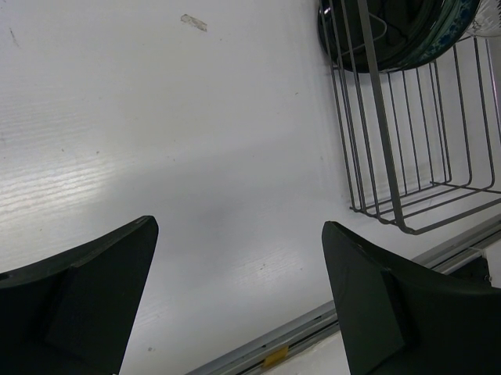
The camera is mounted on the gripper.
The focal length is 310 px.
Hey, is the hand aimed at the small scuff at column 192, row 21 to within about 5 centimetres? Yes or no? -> No
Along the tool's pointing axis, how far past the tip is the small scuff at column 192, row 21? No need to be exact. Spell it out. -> Twenty-eight centimetres
